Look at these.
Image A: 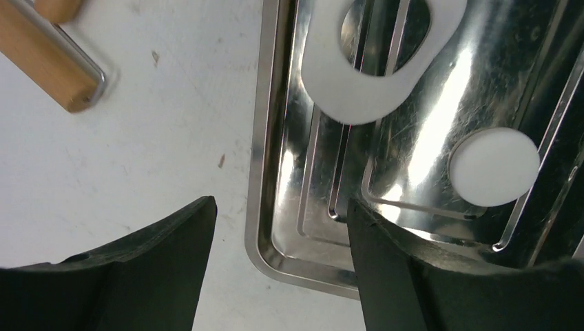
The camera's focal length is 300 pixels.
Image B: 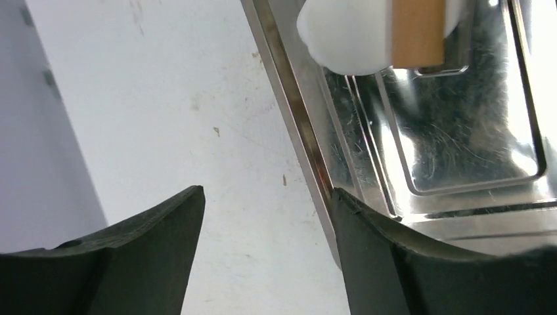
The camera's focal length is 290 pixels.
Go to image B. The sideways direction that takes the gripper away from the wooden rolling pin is left.
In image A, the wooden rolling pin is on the left.
